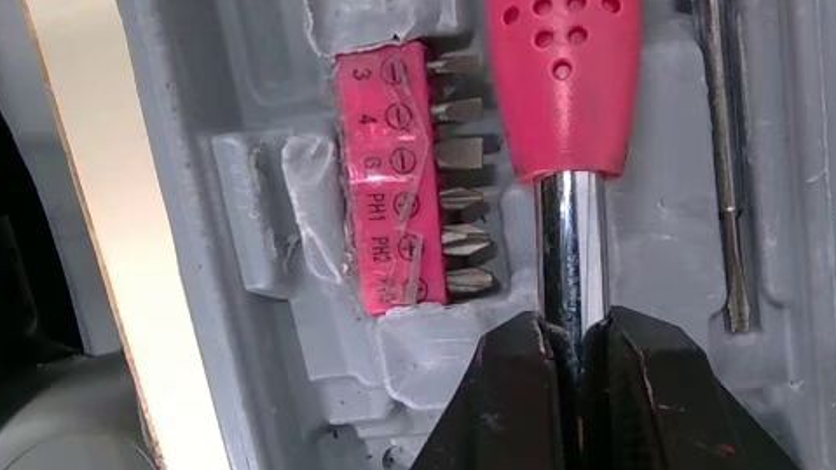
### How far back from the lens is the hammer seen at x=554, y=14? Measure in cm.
Approx. 9.2 cm.

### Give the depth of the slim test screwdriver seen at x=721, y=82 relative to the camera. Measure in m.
Approx. 0.117 m.

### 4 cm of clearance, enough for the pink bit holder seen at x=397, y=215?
Yes.

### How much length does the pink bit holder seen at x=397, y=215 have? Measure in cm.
Approx. 4.6 cm.

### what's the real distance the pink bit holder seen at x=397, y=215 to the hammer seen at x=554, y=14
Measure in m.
Approx. 0.048 m.

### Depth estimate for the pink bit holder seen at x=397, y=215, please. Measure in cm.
Approx. 12.4 cm.

